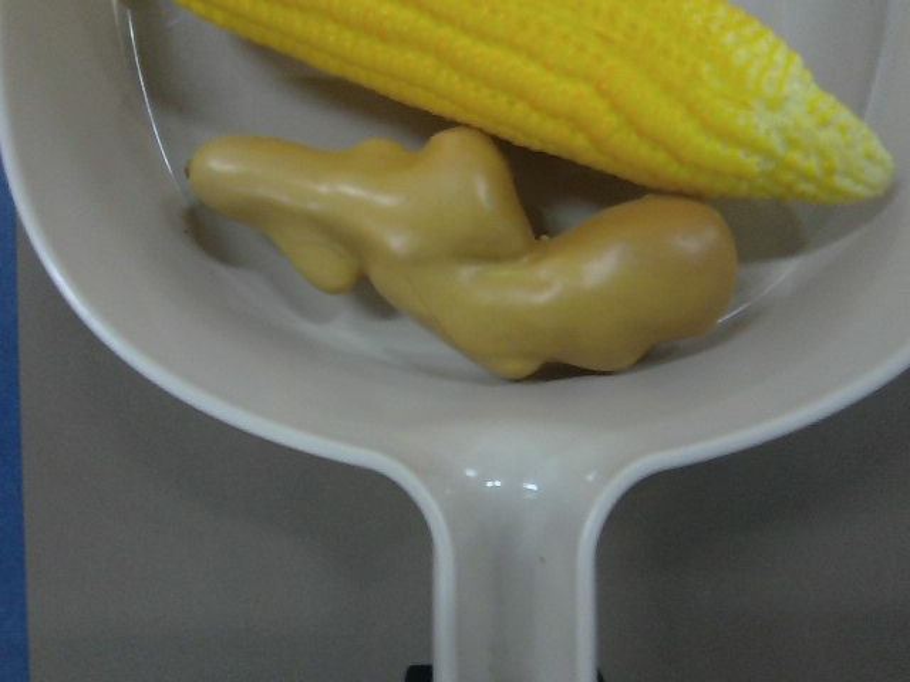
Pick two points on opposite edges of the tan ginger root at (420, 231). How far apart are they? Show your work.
Real size: about 12.6 cm
Endpoints: (194, 159), (712, 325)
Size in pixels = sqrt((712 - 194)^2 + (325 - 159)^2) = 544 px
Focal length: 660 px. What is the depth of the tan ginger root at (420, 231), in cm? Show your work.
Distance from the camera = focal length * real size / size in pixels = 660 * 12.6 / 544 = 15.3 cm
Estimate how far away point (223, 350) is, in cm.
14.9
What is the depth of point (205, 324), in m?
0.15
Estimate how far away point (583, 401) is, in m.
0.15
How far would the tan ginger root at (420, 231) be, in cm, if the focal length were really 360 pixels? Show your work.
Distance from the camera = focal length * real size / size in pixels = 360 * 12.6 / 544 = 8.3 cm
